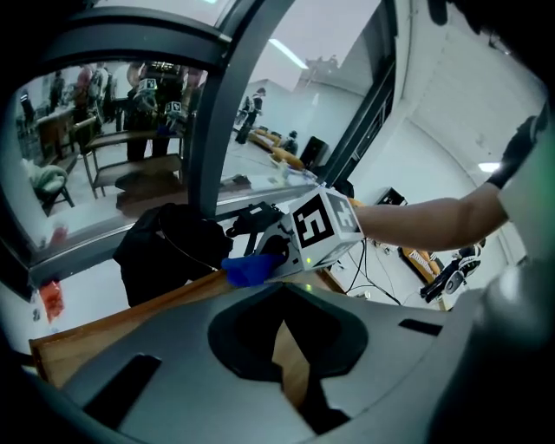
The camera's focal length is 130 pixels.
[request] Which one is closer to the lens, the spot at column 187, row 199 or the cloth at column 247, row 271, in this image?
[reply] The closer one is the cloth at column 247, row 271.
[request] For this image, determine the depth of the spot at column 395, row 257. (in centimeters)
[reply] It's roughly 212.9 centimeters from the lens.
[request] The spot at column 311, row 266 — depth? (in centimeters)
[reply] Maybe 14.5 centimeters.
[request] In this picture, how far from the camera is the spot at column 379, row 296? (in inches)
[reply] The camera is 48.9 inches from the spot at column 379, row 296.
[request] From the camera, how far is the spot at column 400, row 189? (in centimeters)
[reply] Roughly 224.6 centimeters.
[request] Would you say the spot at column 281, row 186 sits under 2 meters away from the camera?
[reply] yes
